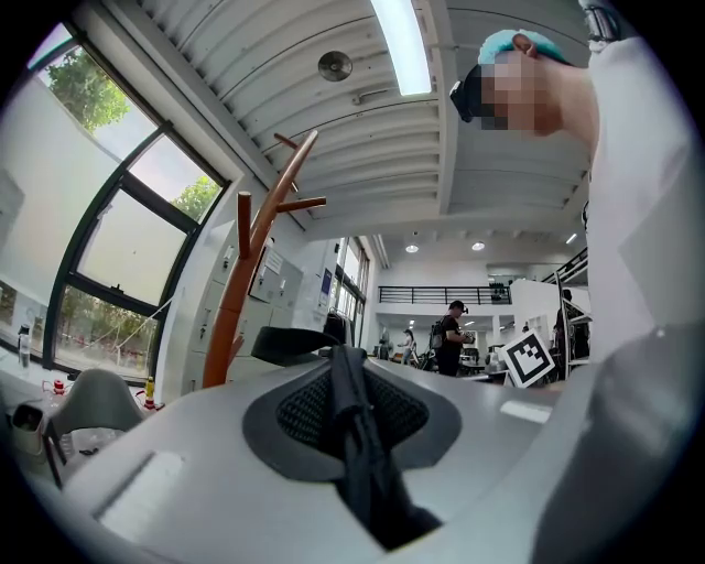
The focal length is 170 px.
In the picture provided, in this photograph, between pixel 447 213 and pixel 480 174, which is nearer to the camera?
pixel 480 174

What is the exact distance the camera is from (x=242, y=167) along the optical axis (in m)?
1.39

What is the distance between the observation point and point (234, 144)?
1174 millimetres

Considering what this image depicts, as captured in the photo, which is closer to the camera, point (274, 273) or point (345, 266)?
point (274, 273)

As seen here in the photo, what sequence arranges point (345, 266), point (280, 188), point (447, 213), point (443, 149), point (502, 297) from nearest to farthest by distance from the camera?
point (280, 188) → point (443, 149) → point (447, 213) → point (345, 266) → point (502, 297)

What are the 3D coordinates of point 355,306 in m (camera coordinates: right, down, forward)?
(0.184, 0.926, 5.675)

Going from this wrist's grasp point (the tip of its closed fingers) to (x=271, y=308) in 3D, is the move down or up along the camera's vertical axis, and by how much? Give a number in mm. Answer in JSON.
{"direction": "down", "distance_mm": 196}

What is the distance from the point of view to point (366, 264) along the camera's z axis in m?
7.01

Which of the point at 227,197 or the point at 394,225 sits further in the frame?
the point at 394,225

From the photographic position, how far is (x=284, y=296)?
4.916 ft

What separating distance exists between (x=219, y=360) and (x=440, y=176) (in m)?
2.11

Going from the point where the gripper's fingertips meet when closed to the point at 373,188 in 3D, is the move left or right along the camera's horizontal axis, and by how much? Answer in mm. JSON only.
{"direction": "right", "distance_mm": 290}

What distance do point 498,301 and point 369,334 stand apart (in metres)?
6.03

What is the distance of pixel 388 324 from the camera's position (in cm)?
715.3

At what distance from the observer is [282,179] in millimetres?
288

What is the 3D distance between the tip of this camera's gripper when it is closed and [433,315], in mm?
7443

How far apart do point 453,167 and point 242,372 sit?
2.48m

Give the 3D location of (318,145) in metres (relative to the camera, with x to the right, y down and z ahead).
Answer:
(-0.314, -1.365, 1.409)

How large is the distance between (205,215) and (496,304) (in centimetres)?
923.1

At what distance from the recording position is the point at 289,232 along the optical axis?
2.23 m

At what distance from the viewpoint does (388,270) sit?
7.55m

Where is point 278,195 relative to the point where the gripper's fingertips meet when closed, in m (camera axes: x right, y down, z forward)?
(-0.140, -0.209, 0.163)

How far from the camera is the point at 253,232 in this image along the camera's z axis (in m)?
0.24

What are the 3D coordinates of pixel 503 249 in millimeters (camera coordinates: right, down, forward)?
(7140, -1417, 6027)

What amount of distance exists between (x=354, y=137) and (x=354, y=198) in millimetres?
841

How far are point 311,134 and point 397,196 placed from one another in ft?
6.14

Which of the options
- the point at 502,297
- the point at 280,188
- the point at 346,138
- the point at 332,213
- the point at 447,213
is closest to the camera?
the point at 280,188
